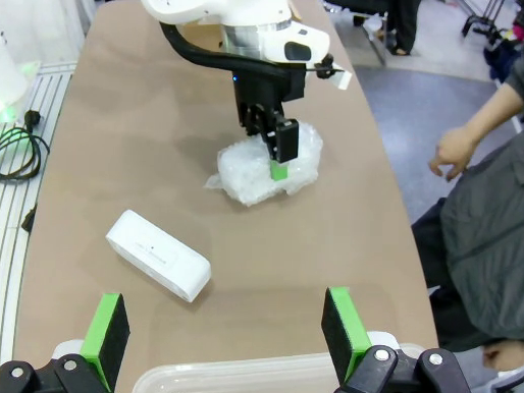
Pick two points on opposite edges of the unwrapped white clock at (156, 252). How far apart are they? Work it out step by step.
Actual size ≈ 13.9 cm
Opposite edges: (114, 223), (204, 286)
Apparent size = √((204 - 114)² + (286 - 223)²) = 110 px
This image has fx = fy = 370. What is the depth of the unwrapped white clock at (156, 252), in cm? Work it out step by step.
Depth = focal length × actual size / apparent size = 370 × 13.9 / 110 = 46.8 cm
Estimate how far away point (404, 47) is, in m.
2.252
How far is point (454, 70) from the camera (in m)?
2.290
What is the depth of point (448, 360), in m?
0.087
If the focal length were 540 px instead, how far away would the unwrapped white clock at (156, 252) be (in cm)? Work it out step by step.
Depth = focal length × actual size / apparent size = 540 × 13.9 / 110 = 68.2 cm
